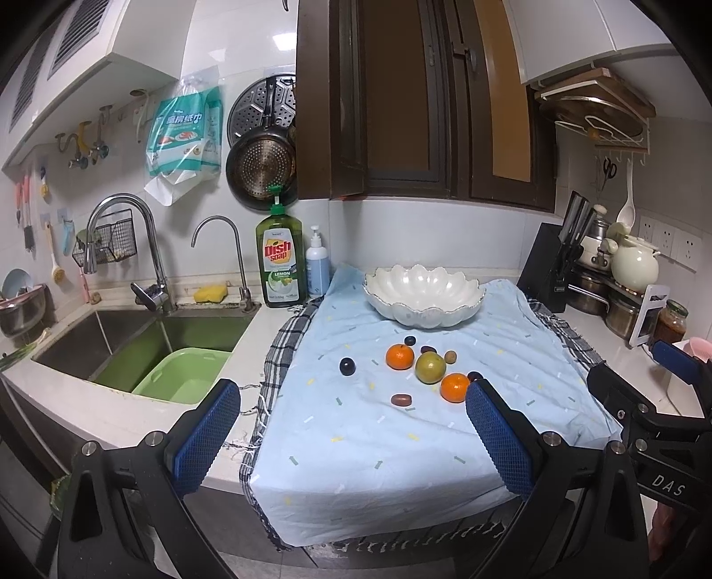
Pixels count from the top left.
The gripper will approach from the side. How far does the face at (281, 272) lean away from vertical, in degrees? 1 degree
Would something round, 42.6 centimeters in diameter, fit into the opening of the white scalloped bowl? No
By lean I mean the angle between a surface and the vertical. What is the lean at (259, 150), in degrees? 0 degrees
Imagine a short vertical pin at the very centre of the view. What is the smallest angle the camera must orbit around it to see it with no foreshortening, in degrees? 21 degrees
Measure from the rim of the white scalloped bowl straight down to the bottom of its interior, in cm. 6.0 centimeters
